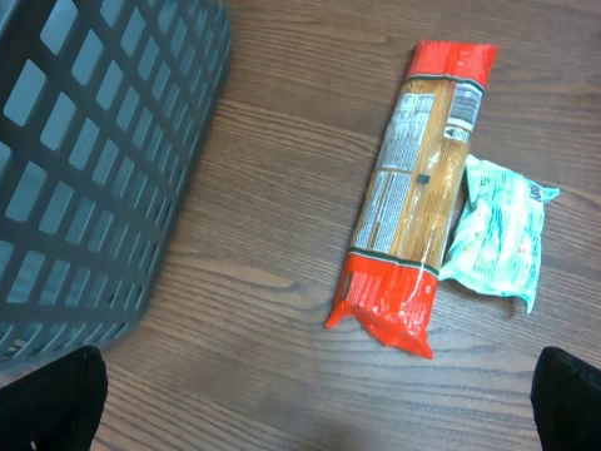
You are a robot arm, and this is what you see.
Query: how far away is point (303, 307) from the camera in this shot
Use inches.
Result: Roughly 14.3 inches from the viewpoint.
Query: how far away is point (145, 242) from the camera in this shot
Use inches.
Result: Roughly 12.7 inches from the viewpoint.
Query: how far away is point (361, 31) from the camera in this shot
Use inches.
Result: Roughly 17.4 inches from the viewpoint.
